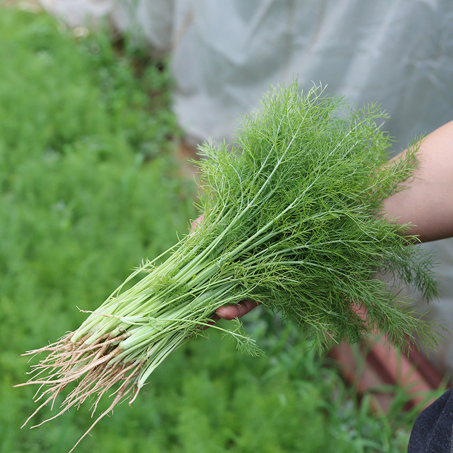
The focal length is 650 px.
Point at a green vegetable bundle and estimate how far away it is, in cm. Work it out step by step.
Location: (261, 249)
Endpoints: (38, 397), (414, 150)
Size in pixels = √((414 - 38)² + (397 - 150)²) = 450 px
Physical size ≈ 41.0 cm
Distance from the camera = focal length · physical size / size in pixels = 650 · 41.0 / 450 = 59.2 cm
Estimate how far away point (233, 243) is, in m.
0.584
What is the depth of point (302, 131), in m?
0.601
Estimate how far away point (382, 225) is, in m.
0.574
